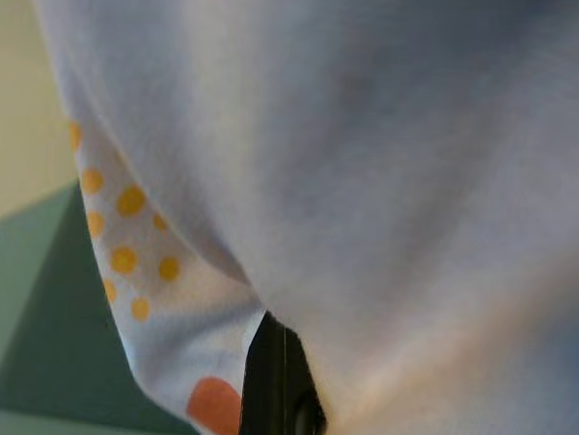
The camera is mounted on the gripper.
which of the point at (x=207, y=314) and the point at (x=535, y=43) does the camera see from farther away
A) the point at (x=207, y=314)
B) the point at (x=535, y=43)
A
From the camera's point of view, is the point at (x=295, y=316) or the spotted cloth at (x=149, y=253) farther away?
A) the spotted cloth at (x=149, y=253)
B) the point at (x=295, y=316)
A
How far does the point at (x=127, y=217) lie from the point of view of this shot?
A) 10.5 cm
B) 22.3 cm
C) 7.2 cm
D) 15.3 cm
A
